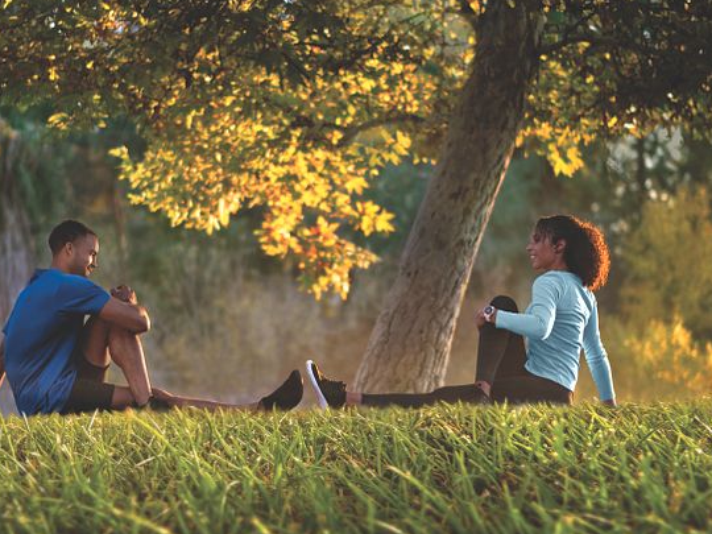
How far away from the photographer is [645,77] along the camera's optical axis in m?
18.4

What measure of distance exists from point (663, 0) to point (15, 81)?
491 centimetres

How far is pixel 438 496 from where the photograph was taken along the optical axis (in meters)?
7.35

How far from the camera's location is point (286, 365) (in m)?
67.8

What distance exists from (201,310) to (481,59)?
149 feet

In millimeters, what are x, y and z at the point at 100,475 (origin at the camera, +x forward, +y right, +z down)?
(8071, -878, 717)

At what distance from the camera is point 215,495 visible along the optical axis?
760 centimetres

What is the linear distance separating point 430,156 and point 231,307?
39122 millimetres

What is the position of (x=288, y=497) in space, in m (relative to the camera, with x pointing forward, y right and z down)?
(7.39, -0.21, 0.73)

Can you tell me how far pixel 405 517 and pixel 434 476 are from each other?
195cm

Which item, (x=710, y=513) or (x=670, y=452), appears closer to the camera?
(x=710, y=513)

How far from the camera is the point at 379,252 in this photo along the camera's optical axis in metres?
60.1

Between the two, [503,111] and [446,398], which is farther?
[503,111]

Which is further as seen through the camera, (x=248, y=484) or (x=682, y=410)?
(x=682, y=410)

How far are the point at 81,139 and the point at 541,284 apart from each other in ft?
136

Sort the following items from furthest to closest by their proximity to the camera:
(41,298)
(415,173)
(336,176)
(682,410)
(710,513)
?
1. (415,173)
2. (336,176)
3. (41,298)
4. (682,410)
5. (710,513)

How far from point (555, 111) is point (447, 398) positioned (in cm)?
937

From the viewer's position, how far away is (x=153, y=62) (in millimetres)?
17147

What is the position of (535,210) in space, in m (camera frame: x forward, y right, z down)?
(63.92, 4.89, -1.54)

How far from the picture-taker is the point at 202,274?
65992 mm

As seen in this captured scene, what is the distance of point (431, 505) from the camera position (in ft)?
24.8

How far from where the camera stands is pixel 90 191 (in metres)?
60.2

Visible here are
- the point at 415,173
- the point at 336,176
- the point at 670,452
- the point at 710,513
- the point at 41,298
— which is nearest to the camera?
the point at 710,513
